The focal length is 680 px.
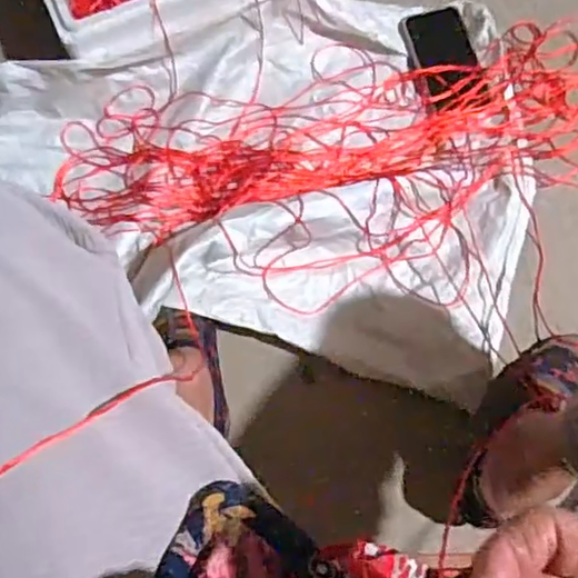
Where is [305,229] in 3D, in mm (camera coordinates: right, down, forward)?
(17, -66, 748)

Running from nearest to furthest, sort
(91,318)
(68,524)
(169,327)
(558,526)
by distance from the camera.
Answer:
(558,526)
(68,524)
(91,318)
(169,327)

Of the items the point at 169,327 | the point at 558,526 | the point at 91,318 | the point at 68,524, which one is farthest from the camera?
the point at 169,327

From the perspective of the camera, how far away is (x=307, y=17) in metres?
0.843

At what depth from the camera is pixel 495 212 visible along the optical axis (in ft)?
2.666

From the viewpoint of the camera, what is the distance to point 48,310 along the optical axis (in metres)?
0.346

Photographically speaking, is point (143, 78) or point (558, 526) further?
point (143, 78)

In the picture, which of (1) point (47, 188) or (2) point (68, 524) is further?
(1) point (47, 188)

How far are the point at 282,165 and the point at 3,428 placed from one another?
57.2 cm

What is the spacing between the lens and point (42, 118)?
2.686 ft

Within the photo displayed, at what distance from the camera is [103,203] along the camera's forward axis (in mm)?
828

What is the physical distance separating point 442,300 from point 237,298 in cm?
24.1

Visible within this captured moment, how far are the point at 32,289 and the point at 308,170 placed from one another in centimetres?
54.4

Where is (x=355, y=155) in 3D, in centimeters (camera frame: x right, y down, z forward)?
(8.4, -17.1, 86.3)

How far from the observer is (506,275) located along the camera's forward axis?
806 mm

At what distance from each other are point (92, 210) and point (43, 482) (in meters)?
0.554

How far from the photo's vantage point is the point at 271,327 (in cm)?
76.0

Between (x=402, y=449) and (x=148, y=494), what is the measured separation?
1.515ft

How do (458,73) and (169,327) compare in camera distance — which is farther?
(458,73)

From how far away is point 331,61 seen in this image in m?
0.888

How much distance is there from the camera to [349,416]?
773 millimetres

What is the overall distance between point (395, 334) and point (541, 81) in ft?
1.307

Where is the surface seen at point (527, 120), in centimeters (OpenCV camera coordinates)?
(30.3, -21.5, 87.1)
